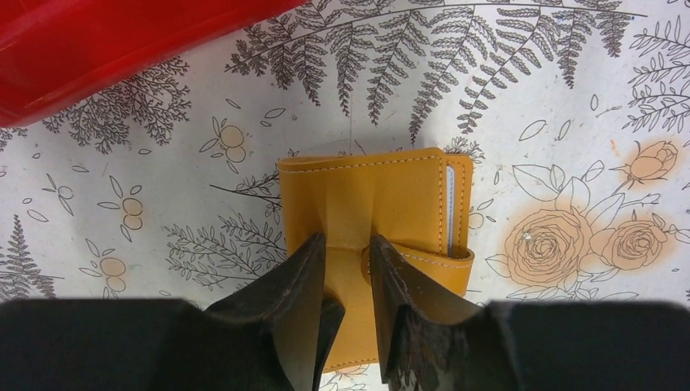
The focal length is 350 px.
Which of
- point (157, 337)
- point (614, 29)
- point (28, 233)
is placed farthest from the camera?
point (28, 233)

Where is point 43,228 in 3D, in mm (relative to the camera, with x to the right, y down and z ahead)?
(-149, 14, 170)

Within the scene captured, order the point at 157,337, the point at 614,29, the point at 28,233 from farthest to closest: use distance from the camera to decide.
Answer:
the point at 28,233 → the point at 614,29 → the point at 157,337

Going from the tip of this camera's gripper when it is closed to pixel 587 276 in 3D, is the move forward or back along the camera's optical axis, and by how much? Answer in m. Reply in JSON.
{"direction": "forward", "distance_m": 0.021}

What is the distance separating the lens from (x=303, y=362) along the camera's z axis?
0.10 m

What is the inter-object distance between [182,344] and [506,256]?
0.530 feet

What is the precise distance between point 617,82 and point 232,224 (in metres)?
0.18

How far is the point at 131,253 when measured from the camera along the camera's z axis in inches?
6.81

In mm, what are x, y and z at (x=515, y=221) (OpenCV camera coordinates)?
(77, 10, 162)

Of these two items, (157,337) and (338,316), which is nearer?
(157,337)

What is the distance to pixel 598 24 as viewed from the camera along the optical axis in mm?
134

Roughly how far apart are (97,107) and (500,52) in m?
0.17

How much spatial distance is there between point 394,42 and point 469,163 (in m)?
0.06

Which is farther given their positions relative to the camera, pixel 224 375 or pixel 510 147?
pixel 510 147

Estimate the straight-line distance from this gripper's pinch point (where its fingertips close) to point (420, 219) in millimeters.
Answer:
33

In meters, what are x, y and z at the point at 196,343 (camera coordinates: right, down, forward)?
(-0.017, 0.016, 0.039)

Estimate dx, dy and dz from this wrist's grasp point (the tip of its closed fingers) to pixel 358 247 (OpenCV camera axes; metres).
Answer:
(0.005, 0.002, 0.004)

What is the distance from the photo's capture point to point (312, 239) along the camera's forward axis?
0.452 feet

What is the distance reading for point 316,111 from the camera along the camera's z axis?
14.8 centimetres

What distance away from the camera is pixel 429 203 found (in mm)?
149

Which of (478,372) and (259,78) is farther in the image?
(259,78)

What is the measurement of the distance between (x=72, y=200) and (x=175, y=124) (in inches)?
2.59

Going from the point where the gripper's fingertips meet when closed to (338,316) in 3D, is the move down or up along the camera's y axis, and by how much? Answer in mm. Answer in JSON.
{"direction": "down", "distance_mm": 34}

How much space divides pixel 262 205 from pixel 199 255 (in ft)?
0.14

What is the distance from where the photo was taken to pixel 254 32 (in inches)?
5.46

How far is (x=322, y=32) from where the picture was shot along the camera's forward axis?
0.14 m

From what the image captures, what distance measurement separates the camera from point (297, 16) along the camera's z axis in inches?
5.37
